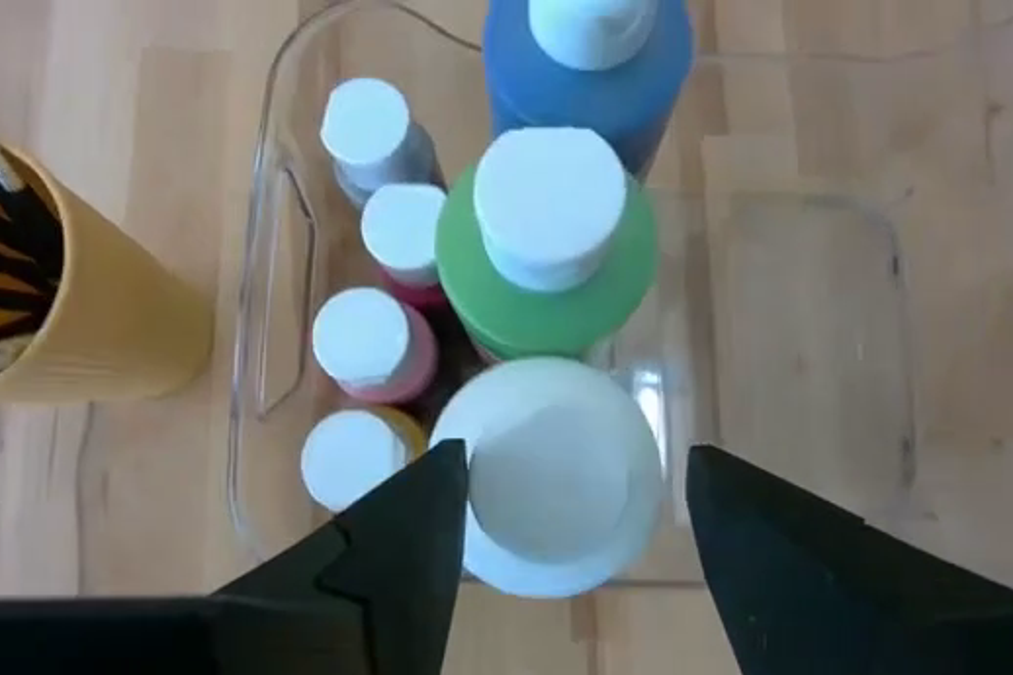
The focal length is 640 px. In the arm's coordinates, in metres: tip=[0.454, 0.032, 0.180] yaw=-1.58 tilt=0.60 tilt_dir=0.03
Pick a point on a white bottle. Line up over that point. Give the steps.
White bottle: pixel (556, 488)
Going straight down, the gripper lands at: (579, 469)
Error right in the picture: about -0.004 m
Error up in the picture: about -0.003 m
Picture right, in the arm's axes = (cos(yaw), sin(yaw)) = (cos(-1.58), sin(-1.58)) = (-0.009, -1.000)
Picture up, in the arm's axes = (-sin(yaw), cos(yaw)) = (1.000, -0.009)
Move = error right * picture right + error up * picture up = -0.004 * (-0.009, -1.000) + (-0.003) * (1.000, -0.009) = (-0.003, 0.004) m
Goal = tip + move = (0.454, 0.032) + (-0.003, 0.004) = (0.451, 0.036) m
Distance to move = sqrt((-0.003)^2 + 0.004^2) = 0.005 m
Lined up to begin with (within 0.02 m)? 0.005 < 0.02, so yes
